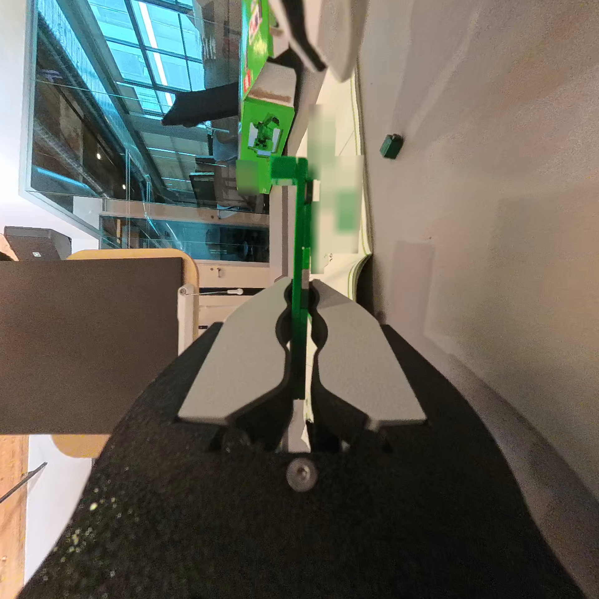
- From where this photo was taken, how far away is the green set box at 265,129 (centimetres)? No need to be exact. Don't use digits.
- Forty centimetres
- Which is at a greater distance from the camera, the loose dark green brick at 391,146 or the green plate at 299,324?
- The loose dark green brick
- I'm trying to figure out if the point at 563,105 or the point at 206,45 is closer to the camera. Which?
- The point at 563,105
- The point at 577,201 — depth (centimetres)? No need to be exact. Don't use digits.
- Seven centimetres
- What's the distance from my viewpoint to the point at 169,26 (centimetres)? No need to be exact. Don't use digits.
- Three hundred seventy-three centimetres
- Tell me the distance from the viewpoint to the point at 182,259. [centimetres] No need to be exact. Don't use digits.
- Forty-two centimetres
